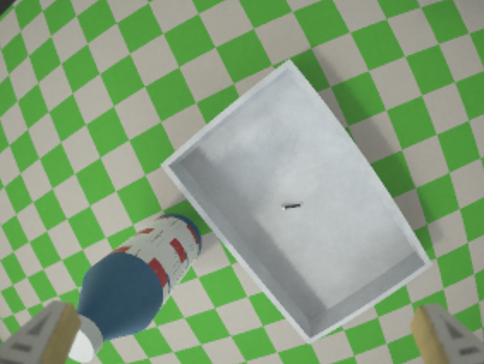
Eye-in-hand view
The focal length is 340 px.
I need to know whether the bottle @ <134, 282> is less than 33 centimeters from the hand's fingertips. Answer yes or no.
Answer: yes
